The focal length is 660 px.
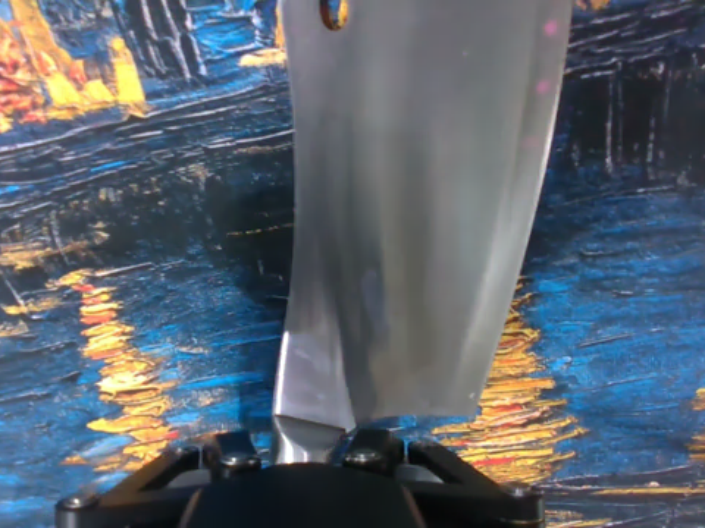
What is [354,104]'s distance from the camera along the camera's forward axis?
0.203 m

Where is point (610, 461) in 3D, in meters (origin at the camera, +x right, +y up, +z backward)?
(0.112, -0.086, -0.298)

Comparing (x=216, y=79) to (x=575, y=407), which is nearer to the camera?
(x=216, y=79)

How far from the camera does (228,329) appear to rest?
0.238 meters

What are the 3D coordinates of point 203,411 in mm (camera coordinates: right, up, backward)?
(-58, -57, -255)

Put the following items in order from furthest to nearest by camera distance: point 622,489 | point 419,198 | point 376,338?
point 622,489, point 376,338, point 419,198

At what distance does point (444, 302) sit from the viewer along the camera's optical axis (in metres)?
0.243

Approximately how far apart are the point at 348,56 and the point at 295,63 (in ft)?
0.052

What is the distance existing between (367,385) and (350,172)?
3.51 inches

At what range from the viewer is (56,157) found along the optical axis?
19.9 cm

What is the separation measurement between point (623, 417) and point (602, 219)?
9.6 cm

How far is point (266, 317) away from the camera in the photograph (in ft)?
0.781

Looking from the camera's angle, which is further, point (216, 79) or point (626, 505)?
point (626, 505)

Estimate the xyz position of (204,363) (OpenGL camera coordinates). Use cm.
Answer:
(-5.5, -3.7, -24.4)

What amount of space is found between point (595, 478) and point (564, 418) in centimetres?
4.2

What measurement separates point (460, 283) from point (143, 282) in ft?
0.366

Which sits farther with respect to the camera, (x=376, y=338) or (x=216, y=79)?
(x=376, y=338)

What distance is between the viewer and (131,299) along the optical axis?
22.7 centimetres

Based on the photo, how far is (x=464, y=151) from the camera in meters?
0.216

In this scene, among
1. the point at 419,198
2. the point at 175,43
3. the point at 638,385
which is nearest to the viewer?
the point at 175,43

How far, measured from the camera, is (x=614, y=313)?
0.258 meters

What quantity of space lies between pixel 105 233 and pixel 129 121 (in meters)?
0.039

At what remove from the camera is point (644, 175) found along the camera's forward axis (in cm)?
23.1
